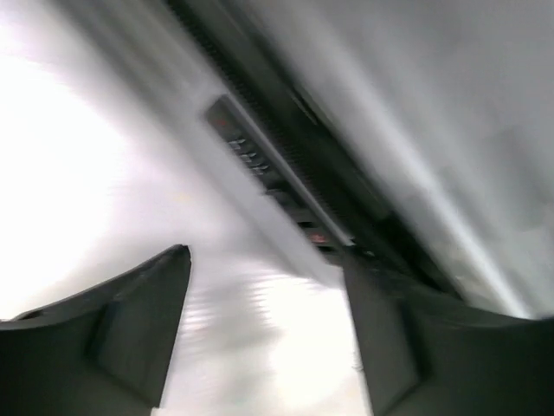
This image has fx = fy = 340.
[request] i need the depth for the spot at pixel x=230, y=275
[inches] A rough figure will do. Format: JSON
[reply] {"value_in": 9}
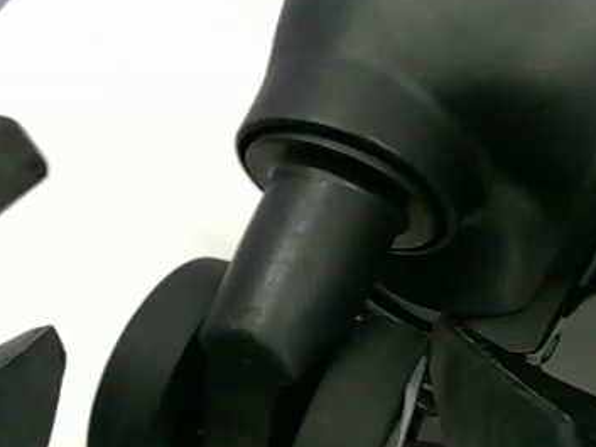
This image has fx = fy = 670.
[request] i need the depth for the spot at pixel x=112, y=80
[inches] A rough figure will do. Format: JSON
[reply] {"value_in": 17}
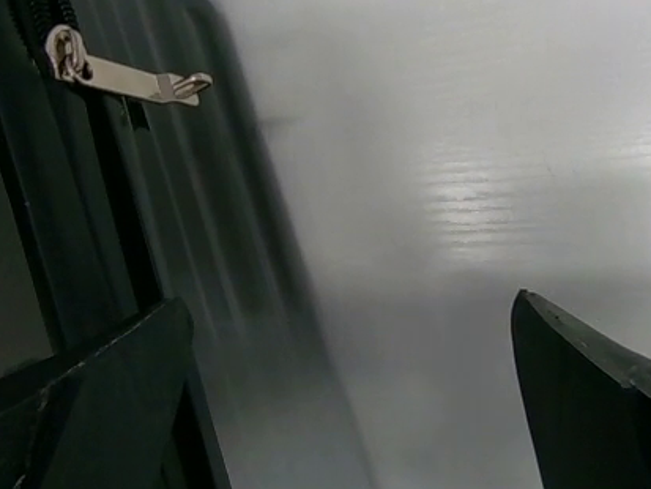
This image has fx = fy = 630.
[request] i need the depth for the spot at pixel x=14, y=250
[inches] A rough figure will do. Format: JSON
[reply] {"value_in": 6}
